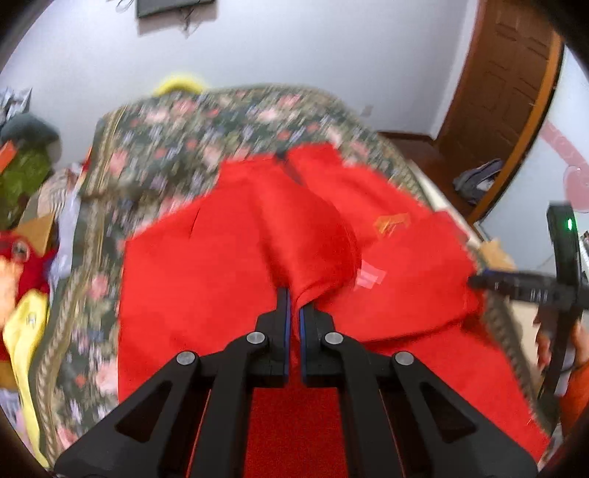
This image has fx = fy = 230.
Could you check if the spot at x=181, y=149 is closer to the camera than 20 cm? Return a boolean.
False
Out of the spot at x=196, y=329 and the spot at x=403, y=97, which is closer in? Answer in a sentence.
Between the spot at x=196, y=329 and the spot at x=403, y=97, the one more in the foreground is the spot at x=196, y=329.
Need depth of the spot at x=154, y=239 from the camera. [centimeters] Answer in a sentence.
The camera sees the spot at x=154, y=239 at a depth of 27.8 cm.
